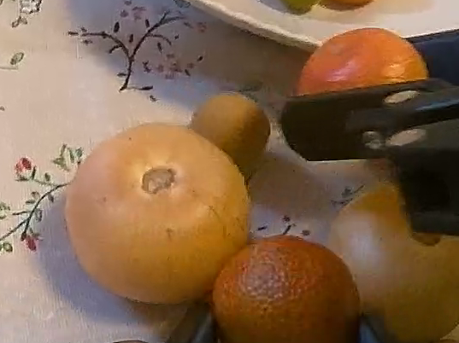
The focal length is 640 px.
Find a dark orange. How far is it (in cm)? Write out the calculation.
Position in the image: (285, 306)
Opposite edges: (212, 307), (360, 307)
Span in pixels = 360 - 212 = 148 px
True span ~ 3.5 cm
Distance from the camera = focal length * true span / span in pixels = 640 * 3.5 / 148 = 15.1 cm
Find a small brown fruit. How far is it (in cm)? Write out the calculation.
Position in the image: (232, 125)
Opposite edges: (207, 99), (263, 153)
Span in pixels = sqrt((263 - 207)**2 + (153 - 99)**2) = 78 px
True span ~ 2.6 cm
Distance from the camera = focal length * true span / span in pixels = 640 * 2.6 / 78 = 21.3 cm
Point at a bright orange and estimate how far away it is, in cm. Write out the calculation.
Position in the image: (360, 61)
Opposite edges: (304, 66), (418, 51)
Span in pixels = sqrt((418 - 304)**2 + (66 - 51)**2) = 115 px
True span ~ 3.3 cm
Distance from the camera = focal length * true span / span in pixels = 640 * 3.3 / 115 = 18.4 cm
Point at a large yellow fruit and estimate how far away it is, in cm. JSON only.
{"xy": [155, 213], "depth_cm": 15.7}
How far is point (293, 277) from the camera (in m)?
0.14
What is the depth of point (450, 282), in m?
0.18
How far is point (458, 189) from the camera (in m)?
0.11
